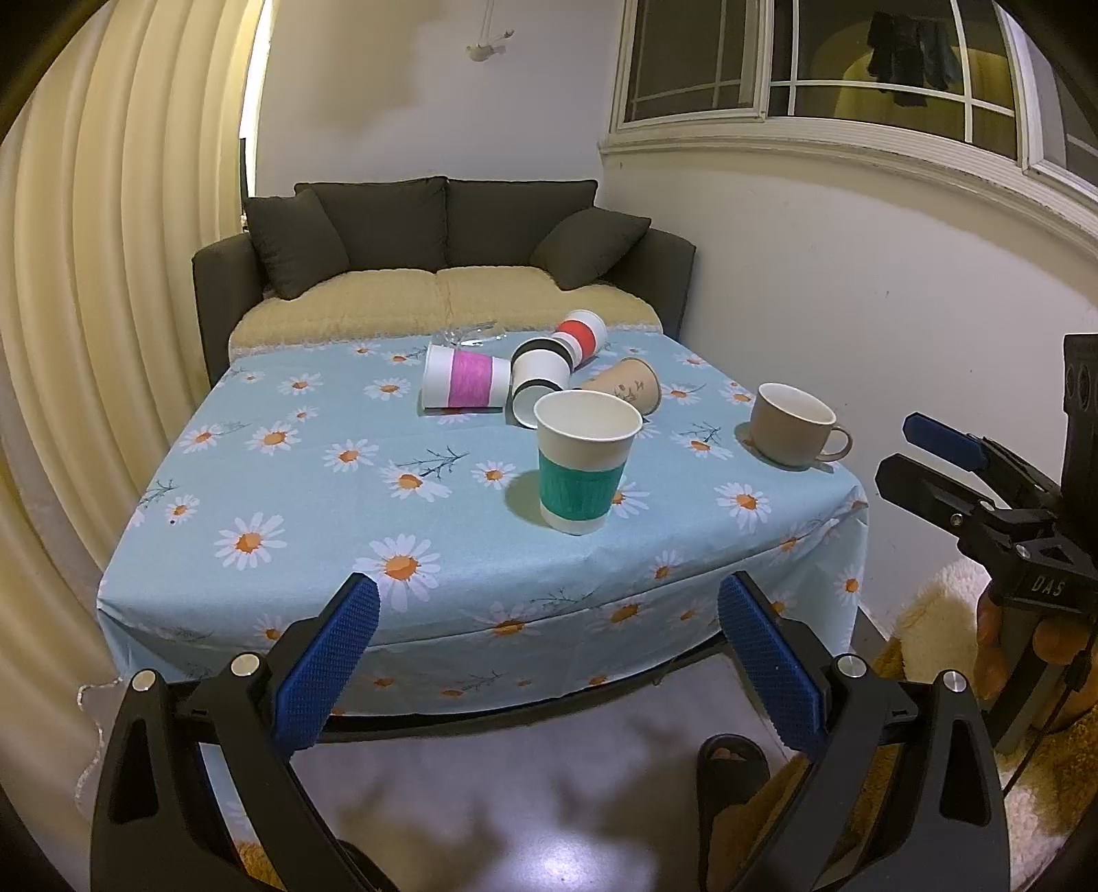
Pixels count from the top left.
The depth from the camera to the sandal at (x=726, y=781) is 43.5cm.
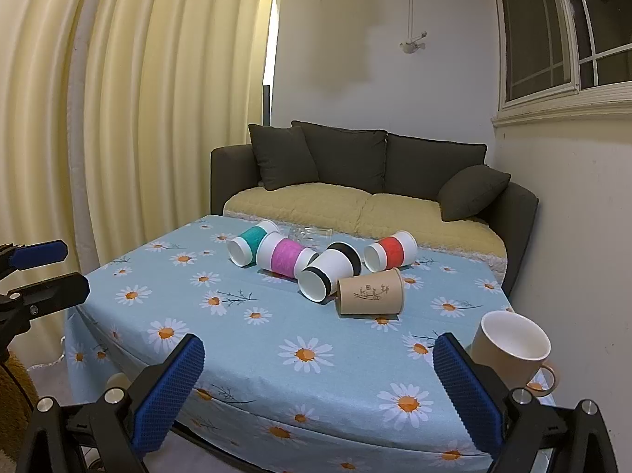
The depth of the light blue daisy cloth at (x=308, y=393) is 27.3cm.
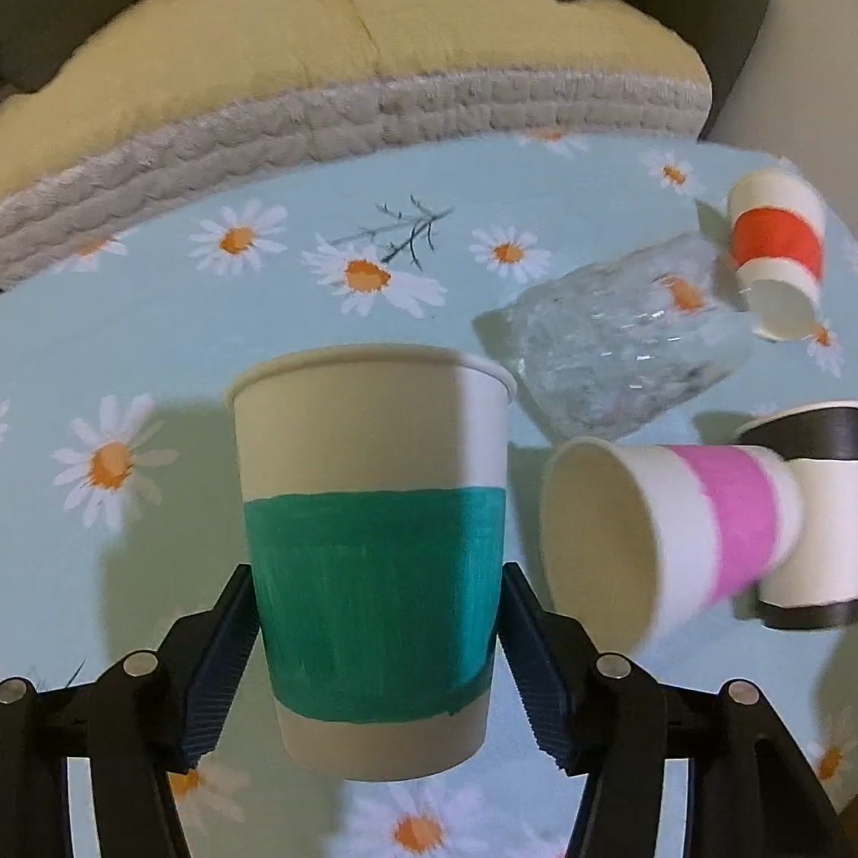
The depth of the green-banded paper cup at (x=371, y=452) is 8.5cm.
